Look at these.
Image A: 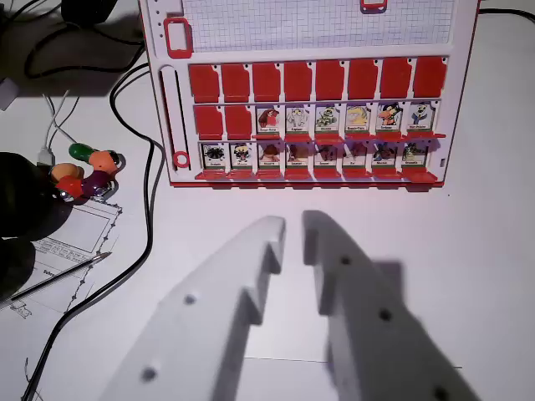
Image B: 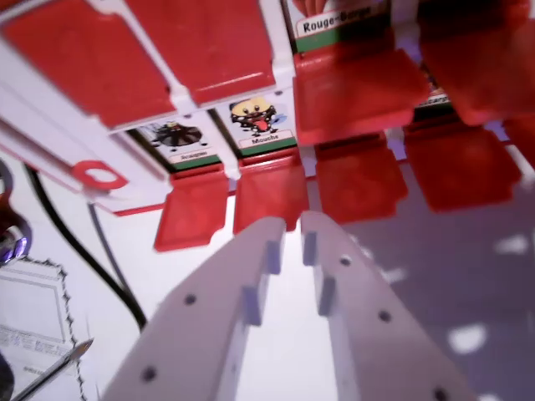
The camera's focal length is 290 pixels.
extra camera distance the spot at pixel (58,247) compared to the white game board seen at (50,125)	7.5cm.
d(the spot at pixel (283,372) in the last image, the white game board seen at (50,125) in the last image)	16.2cm.
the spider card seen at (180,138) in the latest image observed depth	11.1cm.
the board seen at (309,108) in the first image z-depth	29.8cm.
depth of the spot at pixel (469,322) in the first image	26.9cm.
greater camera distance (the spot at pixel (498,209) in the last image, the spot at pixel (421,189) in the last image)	The spot at pixel (498,209) in the last image.
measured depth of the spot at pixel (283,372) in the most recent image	16.4cm.
